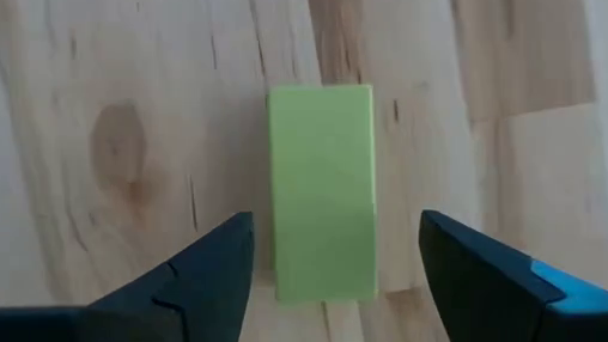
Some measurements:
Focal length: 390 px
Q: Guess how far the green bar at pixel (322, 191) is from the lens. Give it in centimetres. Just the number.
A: 11
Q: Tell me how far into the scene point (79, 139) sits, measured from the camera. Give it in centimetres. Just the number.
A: 12
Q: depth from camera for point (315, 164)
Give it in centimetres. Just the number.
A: 11
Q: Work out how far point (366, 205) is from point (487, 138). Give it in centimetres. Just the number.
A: 5
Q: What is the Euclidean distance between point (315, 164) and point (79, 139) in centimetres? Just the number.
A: 7
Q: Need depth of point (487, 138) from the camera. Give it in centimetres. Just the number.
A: 13
